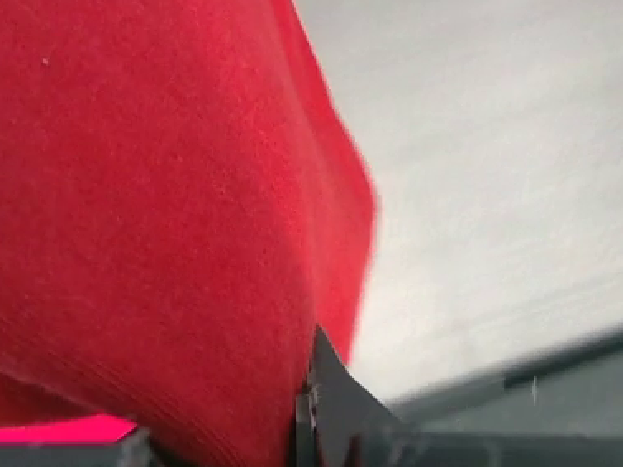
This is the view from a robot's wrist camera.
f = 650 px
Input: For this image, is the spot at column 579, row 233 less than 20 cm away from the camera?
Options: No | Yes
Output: No
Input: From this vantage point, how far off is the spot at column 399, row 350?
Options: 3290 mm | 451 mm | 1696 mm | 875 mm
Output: 451 mm
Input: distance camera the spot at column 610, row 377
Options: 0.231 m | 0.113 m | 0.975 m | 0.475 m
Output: 0.475 m
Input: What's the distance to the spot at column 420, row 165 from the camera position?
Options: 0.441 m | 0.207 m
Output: 0.441 m
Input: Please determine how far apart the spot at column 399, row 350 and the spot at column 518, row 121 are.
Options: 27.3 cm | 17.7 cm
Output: 17.7 cm
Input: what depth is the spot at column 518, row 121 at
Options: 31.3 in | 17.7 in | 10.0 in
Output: 17.7 in
